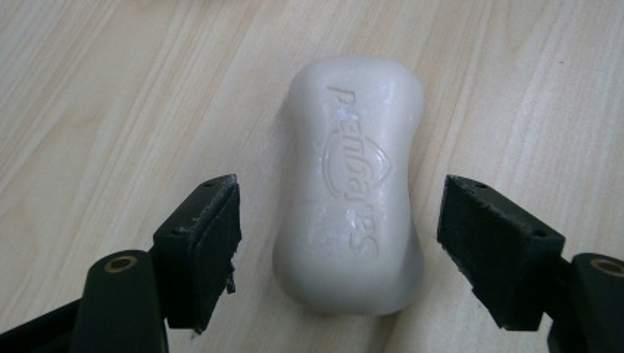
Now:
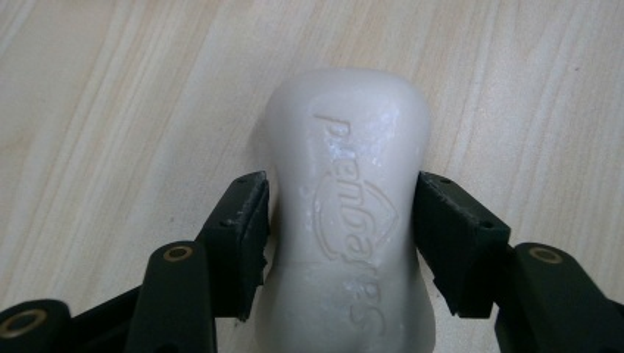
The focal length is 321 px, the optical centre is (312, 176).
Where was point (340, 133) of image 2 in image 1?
[347, 100]
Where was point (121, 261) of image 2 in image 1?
[165, 214]
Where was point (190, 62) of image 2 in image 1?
[230, 57]
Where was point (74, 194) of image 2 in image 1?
[132, 160]
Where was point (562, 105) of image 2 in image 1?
[548, 92]
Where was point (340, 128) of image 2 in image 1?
[347, 97]
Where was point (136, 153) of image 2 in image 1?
[183, 128]
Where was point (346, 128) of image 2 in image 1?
[352, 97]
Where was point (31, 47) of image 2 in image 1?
[108, 46]
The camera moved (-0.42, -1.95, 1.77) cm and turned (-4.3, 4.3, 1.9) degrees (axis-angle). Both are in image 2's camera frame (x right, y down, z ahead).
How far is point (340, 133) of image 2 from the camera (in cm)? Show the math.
In image 1: (347, 100)
Lens distortion: small
With the camera's turn undone = (347, 100) rotated by (4.3, -4.3, -1.9) degrees = (320, 74)
Shift in y = 74 - 133 = -59 px
Pixels from centre = 74 - 176 = -102 px
Depth = (focal length * move down - pixels from centre * move ahead) / shift = (321 * (-1.95) - (-102) * 1.77) / (-59) = (-625.95 - (-180.54)) / (-59) = -445.41 / (-59) = 7.5 cm
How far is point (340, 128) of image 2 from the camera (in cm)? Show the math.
In image 1: (347, 97)
Lens distortion: small
With the camera's turn undone = (347, 97) rotated by (4.3, -4.3, -1.9) degrees = (320, 71)
Shift in y = 71 - 128 = -57 px
Pixels from centre = 71 - 176 = -105 px
Depth = (focal length * move down - pixels from centre * move ahead) / shift = (321 * (-1.95) - (-105) * 1.77) / (-57) = (-625.95 - (-185.85)) / (-57) = -440.1 / (-57) = 7.7 cm
